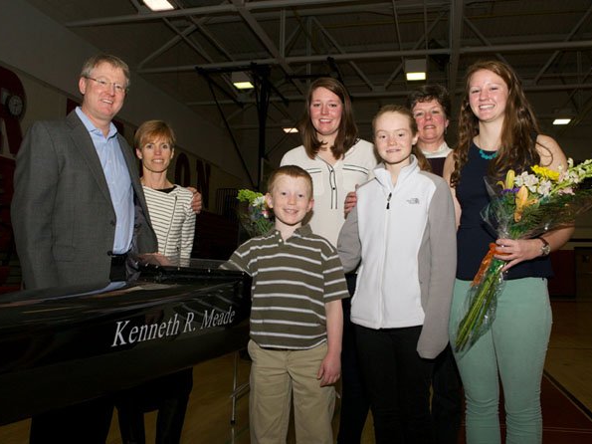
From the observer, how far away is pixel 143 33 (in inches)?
418

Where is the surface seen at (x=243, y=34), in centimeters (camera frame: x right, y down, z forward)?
(-117, -417, 1162)

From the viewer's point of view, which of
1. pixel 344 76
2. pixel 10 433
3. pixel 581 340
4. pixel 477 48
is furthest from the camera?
pixel 344 76

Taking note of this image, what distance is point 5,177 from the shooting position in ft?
23.0

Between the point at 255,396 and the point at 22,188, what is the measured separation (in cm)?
97

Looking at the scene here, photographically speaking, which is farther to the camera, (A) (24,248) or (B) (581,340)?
(B) (581,340)

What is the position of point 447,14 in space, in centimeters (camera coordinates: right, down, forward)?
(292, -400, 1003)

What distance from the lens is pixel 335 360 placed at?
161 cm

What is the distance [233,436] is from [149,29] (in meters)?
9.88

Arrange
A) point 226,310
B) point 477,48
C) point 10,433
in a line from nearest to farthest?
1. point 226,310
2. point 10,433
3. point 477,48

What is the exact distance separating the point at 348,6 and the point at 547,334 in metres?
9.36

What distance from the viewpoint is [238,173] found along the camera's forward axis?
15260 millimetres

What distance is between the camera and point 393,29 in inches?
445

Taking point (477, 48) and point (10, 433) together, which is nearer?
point (10, 433)

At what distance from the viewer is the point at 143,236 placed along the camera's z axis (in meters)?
1.98

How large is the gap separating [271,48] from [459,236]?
849cm

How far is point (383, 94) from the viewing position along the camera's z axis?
456 inches

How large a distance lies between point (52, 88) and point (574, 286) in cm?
1362

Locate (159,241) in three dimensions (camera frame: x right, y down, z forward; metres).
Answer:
(-0.63, 0.09, 2.43)

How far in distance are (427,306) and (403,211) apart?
12.2 inches

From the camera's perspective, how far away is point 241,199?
8.54 feet

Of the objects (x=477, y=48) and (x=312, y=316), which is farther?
(x=477, y=48)

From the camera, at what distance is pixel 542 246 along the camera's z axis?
5.09 ft
